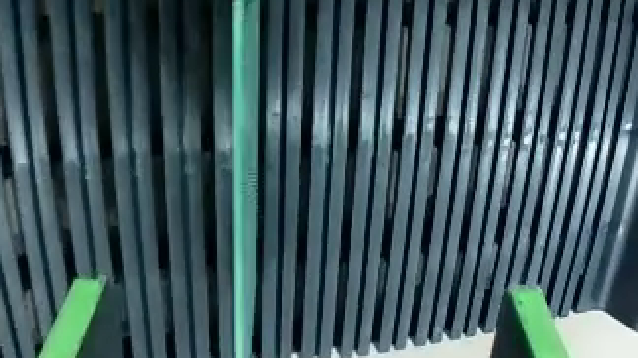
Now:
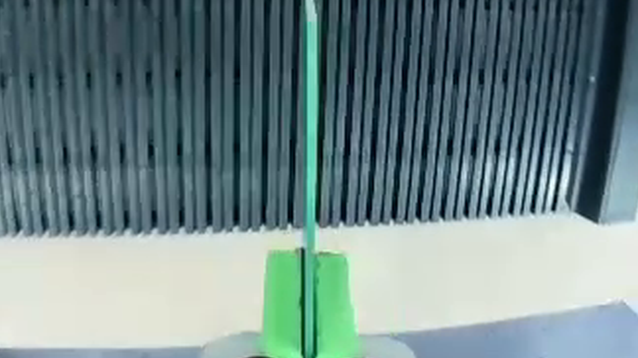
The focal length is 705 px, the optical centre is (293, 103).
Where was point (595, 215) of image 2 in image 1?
[634, 316]
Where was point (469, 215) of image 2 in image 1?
[456, 323]
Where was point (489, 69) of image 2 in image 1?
[493, 112]
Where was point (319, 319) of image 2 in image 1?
moved
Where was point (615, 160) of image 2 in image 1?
out of view
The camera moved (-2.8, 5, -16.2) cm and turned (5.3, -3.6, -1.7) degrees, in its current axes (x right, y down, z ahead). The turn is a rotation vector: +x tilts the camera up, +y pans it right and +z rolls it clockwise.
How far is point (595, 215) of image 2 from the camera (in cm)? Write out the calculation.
In image 1: (634, 316)
Lens distortion: too large to triangulate
Depth ≈ 42.1 cm
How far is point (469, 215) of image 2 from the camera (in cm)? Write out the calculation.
In image 1: (456, 323)
Lens distortion: too large to triangulate
Depth ≈ 42.9 cm
